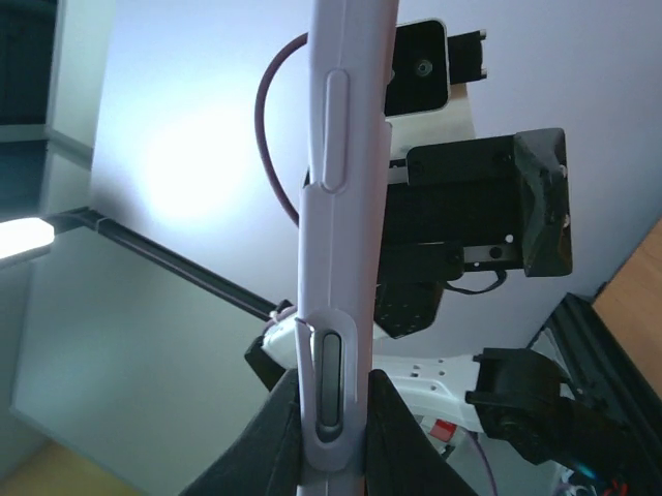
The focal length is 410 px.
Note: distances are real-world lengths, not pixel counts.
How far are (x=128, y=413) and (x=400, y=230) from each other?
1100 millimetres

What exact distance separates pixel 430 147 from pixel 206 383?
888 millimetres

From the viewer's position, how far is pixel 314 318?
2.86 inches

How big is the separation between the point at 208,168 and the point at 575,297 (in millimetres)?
672

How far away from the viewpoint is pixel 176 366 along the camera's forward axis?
0.945 meters

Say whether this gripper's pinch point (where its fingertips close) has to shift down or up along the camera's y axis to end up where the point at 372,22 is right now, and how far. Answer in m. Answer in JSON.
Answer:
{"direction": "up", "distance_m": 0.070}

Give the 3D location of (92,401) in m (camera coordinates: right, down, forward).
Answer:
(-0.639, 0.418, 1.075)

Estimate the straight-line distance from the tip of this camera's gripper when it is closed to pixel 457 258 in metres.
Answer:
0.123

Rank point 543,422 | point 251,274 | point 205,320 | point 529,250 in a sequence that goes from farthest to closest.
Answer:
point 205,320 → point 251,274 → point 543,422 → point 529,250

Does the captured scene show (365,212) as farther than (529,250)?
No

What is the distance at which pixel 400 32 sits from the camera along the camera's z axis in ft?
0.625

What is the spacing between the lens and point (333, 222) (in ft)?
0.230

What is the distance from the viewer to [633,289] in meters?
0.497

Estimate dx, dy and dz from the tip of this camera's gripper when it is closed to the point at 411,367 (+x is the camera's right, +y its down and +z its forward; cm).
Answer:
(8.7, 10.1, 34.8)

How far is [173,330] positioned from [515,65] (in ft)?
2.748

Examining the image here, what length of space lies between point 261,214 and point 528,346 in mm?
532

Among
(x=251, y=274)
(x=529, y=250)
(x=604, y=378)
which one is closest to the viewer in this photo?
(x=529, y=250)

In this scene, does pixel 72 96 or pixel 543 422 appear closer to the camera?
pixel 543 422

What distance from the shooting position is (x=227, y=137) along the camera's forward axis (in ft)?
2.398

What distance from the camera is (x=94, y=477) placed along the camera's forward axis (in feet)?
3.875

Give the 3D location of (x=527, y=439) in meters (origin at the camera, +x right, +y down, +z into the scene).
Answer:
(0.181, 0.179, 0.370)

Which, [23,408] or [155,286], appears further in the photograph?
[23,408]

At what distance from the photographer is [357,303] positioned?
0.071 meters

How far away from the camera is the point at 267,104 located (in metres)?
0.679

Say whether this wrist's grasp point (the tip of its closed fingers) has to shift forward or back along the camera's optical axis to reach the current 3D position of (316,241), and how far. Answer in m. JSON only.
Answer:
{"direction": "back", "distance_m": 0.025}

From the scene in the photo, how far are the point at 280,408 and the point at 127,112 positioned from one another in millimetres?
850

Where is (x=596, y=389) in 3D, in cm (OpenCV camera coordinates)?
(30.9, 16.6, 46.5)
